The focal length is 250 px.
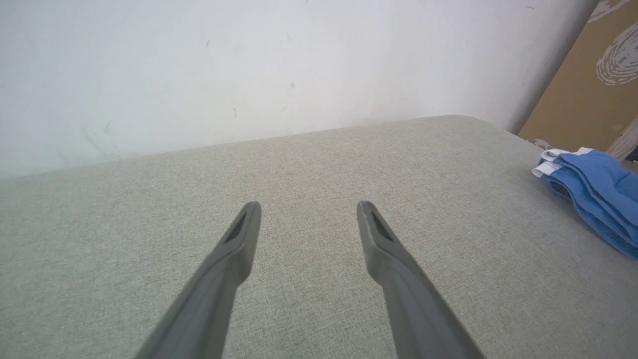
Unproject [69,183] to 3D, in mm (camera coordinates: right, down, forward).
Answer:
(-308, 13, 293)

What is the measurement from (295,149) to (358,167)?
10.5 centimetres

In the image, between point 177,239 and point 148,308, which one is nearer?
point 148,308

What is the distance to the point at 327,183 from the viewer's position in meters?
0.302

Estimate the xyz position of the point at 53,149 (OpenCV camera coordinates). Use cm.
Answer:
(-47.7, -4.2, 42.3)

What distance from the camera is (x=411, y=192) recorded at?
297mm

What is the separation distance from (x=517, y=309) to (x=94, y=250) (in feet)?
1.195

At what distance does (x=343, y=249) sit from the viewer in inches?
8.78

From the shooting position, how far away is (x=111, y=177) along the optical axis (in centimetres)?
30.4

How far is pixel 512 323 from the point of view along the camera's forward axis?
18.8 cm

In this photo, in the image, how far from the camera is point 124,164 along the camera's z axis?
0.334 meters

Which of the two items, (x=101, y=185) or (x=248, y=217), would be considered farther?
(x=101, y=185)

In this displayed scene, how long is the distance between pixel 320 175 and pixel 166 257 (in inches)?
7.28

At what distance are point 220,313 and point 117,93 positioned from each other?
0.504 m

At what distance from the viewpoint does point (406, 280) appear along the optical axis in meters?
0.065

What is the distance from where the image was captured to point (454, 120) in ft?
1.815

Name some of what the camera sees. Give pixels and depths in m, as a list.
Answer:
- scuffed white wall (249, 65): 0.471 m

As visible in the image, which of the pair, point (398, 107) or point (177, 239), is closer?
point (177, 239)
